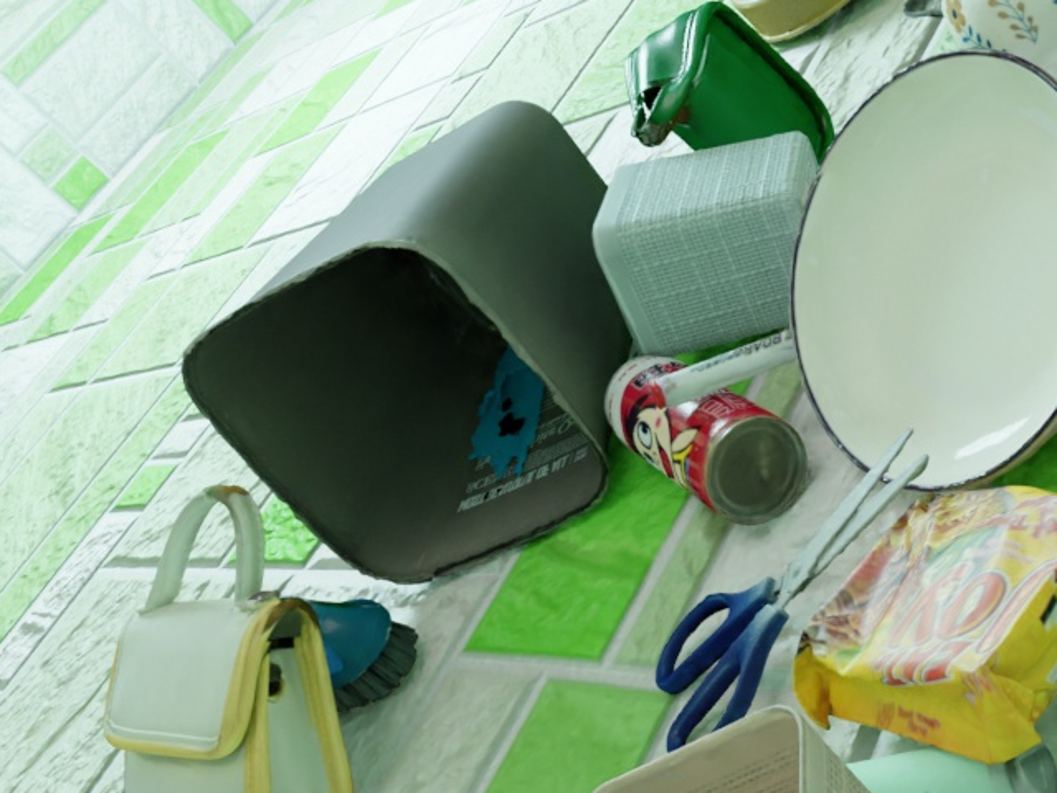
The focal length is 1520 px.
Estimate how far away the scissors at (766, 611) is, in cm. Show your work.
Opposite edges: (905, 433), (676, 750)
Actual span across the line of sight ≈ 16.5 cm
Apparent span = √((905 - 676)² + (750 - 433)²) = 391 px
Distance = focal length × actual span / apparent span = 1520 × 16.5 / 391 = 64.1 cm
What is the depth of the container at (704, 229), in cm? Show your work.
Opposite edges: (592, 235), (798, 235)
Actual span across the line of sight ≈ 11.2 cm
Apparent span = 798 - 592 = 206 px
Distance = focal length × actual span / apparent span = 1520 × 11.2 / 206 = 82.6 cm
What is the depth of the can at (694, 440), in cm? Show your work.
Opposite edges: (610, 381), (800, 494)
Actual span across the line of sight ≈ 11.0 cm
Apparent span = √((800 - 610)² + (494 - 381)²) = 221 px
Distance = focal length × actual span / apparent span = 1520 × 11.0 / 221 = 75.7 cm
